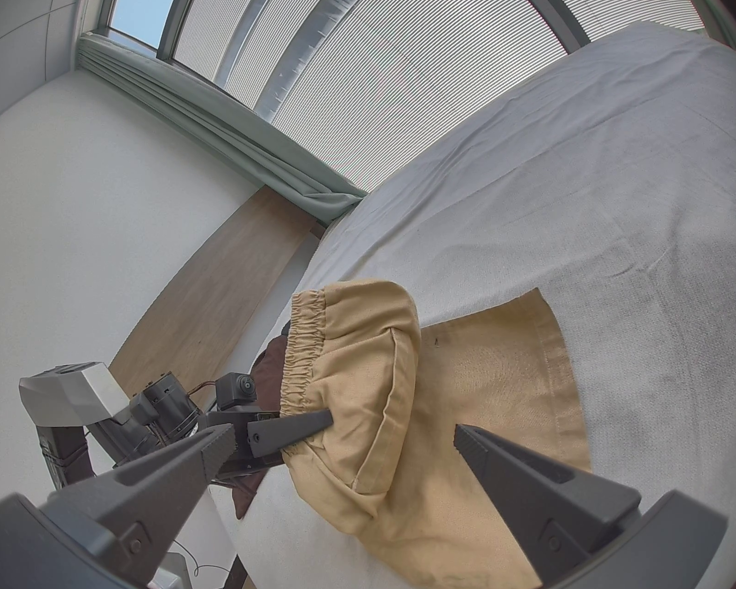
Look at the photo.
Query: The surface at <555, 312> is how far from the camera (centimeters)?
Result: The surface at <555, 312> sits about 19.8 centimeters away.
Query: The surface at <466, 149> is how far from the camera (centimeters)?
Result: The surface at <466, 149> sits about 61.4 centimeters away.
Query: The surface at <217, 183> is how far from the camera (centimeters)?
Result: The surface at <217, 183> sits about 110.4 centimeters away.
Query: The surface at <368, 237> is how far from the camera (centimeters)?
Result: The surface at <368, 237> sits about 75.0 centimeters away.
Query: The surface at <464, 155> is how far from the camera (centimeters)?
Result: The surface at <464, 155> sits about 59.9 centimeters away.
